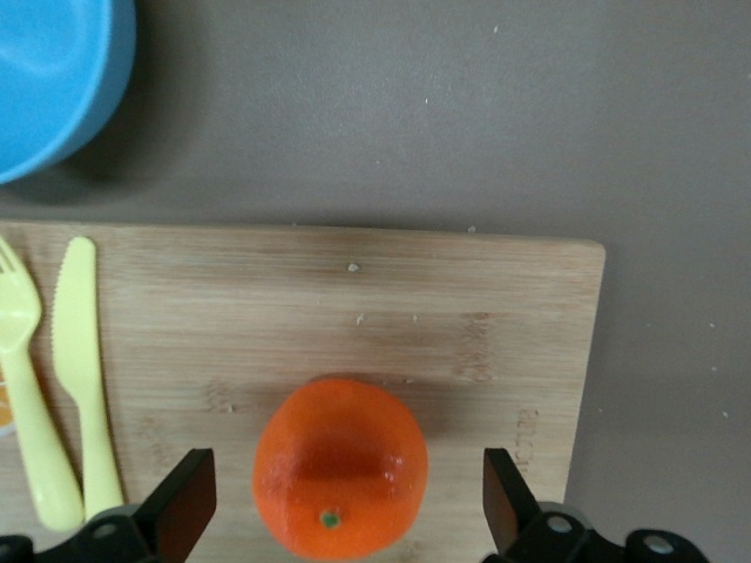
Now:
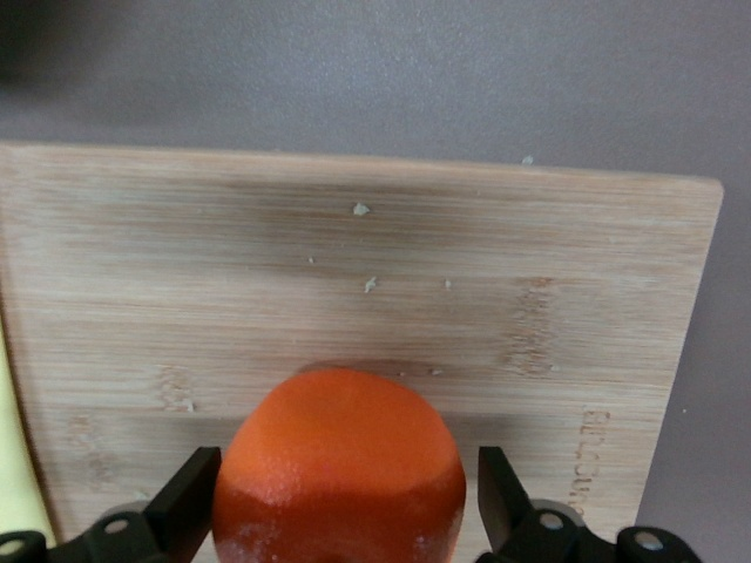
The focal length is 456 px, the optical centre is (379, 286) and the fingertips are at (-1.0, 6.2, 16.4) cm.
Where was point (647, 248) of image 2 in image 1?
[555, 291]
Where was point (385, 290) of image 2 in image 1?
[371, 322]
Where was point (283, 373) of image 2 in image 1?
[298, 383]
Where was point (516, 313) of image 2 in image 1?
[465, 338]
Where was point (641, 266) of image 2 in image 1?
[551, 304]
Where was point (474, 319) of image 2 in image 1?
[435, 343]
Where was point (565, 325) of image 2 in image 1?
[500, 346]
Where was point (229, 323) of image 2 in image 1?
[259, 347]
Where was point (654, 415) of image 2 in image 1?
[571, 412]
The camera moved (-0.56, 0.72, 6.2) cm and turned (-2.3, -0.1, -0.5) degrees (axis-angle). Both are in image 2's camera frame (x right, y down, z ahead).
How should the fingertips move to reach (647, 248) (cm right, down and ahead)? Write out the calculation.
In image 1: (555, 291)
Lens distortion: small
Corrected for the turn = (555, 291) rotated by (2.3, 0.1, 0.5) degrees = (556, 274)
Disparity in x = 556 − 647 = -91 px
Pixels from centre = 556 − 379 = 177 px
Depth = (focal length × move right − pixels from centre × move ahead) / disparity = (456 × (-0.56) − 177 × 6.2) / (-91) = (-255.36 − 1097.4) / (-91) = -1352.76 / (-91) = 14.9 cm
Right of the camera = (x − centre x) × depth / focal length = (647 − 379) × 14.9 / 456 = 8.8 cm
Down from the camera = (y − centre y) × depth / focal length = (248 − 286) × 14.9 / 456 = -1.2 cm
From the fingertips = (right, down, depth) − fingertips = (8.8, -1.2, 14.9) − (-1.0, 6.2, 16.4) = (9.8, -7.4, -1.5) cm
Between the fingers? no
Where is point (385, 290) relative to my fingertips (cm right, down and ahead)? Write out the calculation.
In image 1: (371, 322)
Lens distortion: small
Corrected for the turn = (371, 322) rotated by (2.3, 0.1, 0.5) degrees = (372, 304)
Disparity in y = 304 − 290 = 14 px
Pixels from centre = 304 − 286 = 18 px
Depth = (focal length × move down − pixels from centre × move ahead) / disparity = (456 × 0.72 − 18 × 6.2) / 14 = (328.32 − 111.6) / 14 = 216.72 / 14 = 15.5 cm
Right of the camera = (x − centre x) × depth / focal length = (385 − 379) × 15.5 / 456 = 0.2 cm
Down from the camera = (y − centre y) × depth / focal length = (290 − 286) × 15.5 / 456 = 0.1 cm
From the fingertips = (right, down, depth) − fingertips = (0.2, 0.1, 15.5) − (-1.0, 6.2, 16.4) = (1.2, -6.1, -0.9) cm
Between the fingers? no
